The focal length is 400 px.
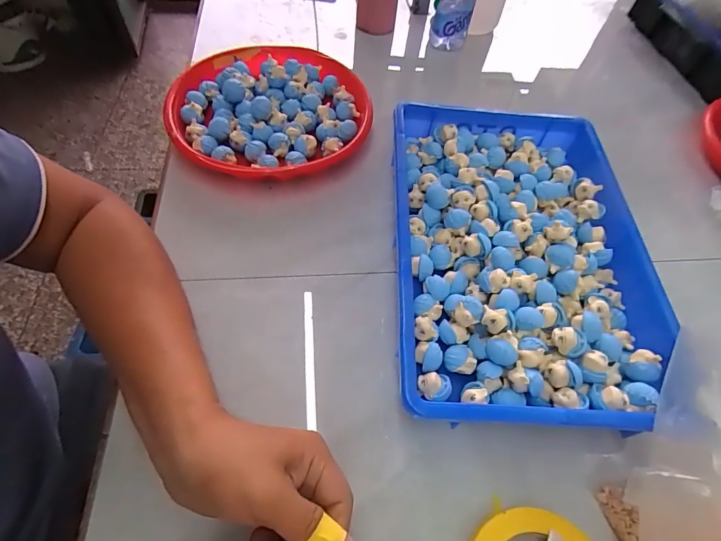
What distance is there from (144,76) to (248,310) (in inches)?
66.13

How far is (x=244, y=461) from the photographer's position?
24.1 centimetres

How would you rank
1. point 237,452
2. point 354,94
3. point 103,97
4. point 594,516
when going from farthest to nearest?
1. point 103,97
2. point 354,94
3. point 594,516
4. point 237,452

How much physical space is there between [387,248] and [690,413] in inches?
11.20

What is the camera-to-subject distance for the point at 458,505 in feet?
1.05

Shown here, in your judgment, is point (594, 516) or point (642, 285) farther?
point (642, 285)

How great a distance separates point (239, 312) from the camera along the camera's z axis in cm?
39.6

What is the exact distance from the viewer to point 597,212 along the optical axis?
0.43 metres

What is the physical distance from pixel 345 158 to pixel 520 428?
34.5cm

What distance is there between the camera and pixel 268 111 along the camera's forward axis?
493 millimetres

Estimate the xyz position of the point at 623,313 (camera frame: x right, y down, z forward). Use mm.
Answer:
(256, 42, 388)

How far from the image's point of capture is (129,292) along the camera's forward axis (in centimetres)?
32.1

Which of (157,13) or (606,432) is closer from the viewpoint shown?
(606,432)

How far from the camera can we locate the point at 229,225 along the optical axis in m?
0.45

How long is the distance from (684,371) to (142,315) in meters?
0.40

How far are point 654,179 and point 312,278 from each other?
24.89 inches

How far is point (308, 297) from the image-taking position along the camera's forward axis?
0.41m

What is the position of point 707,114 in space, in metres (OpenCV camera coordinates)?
(0.497, -0.224, 0.570)

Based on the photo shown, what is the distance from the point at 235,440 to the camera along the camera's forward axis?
251mm

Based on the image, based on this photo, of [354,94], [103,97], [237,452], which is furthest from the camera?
[103,97]

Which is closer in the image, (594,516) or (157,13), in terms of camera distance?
(594,516)

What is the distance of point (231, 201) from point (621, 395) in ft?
1.43

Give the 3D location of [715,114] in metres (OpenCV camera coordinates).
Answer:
(0.510, -0.225, 0.571)
